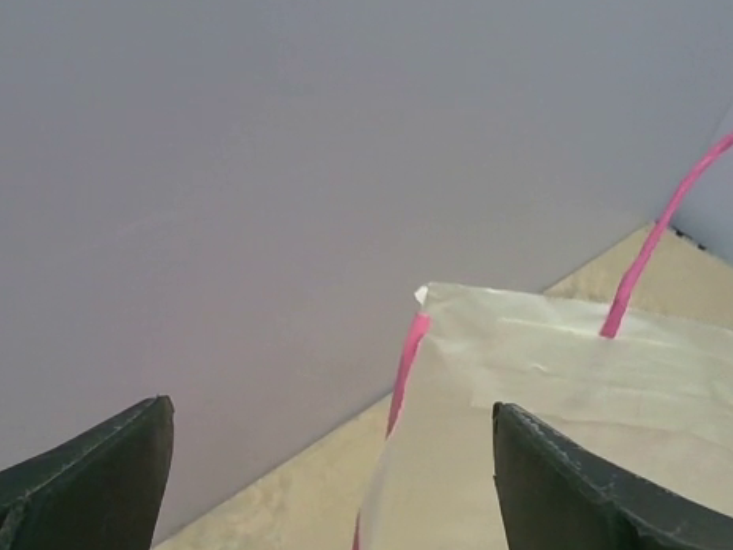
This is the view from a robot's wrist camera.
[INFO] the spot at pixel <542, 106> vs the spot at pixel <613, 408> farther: The spot at pixel <542, 106>.
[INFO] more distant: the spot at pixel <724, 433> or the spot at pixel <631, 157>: The spot at pixel <631, 157>.
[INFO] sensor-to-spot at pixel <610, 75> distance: 45 centimeters.
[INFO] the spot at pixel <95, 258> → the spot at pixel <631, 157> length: 49 centimeters.
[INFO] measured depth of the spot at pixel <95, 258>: 24 centimeters.
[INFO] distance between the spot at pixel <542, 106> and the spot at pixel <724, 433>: 25 centimeters.
